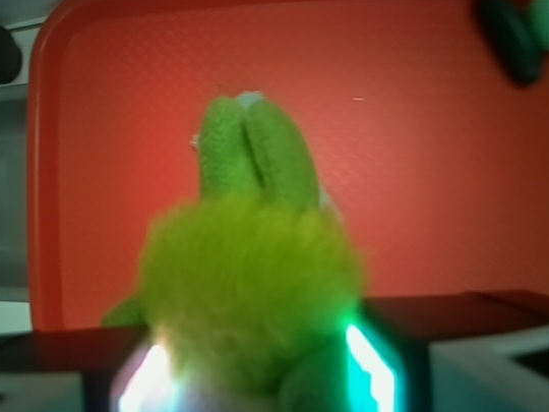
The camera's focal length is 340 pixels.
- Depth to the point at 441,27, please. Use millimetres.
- Approximately 235 mm.
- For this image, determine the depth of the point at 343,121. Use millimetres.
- Estimated at 237 mm.
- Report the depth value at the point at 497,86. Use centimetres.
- I'd say 23.4 cm.
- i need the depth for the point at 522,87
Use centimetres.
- Depth: 23.3 cm.
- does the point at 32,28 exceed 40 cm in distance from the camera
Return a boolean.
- False
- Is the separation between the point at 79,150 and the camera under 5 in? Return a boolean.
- False
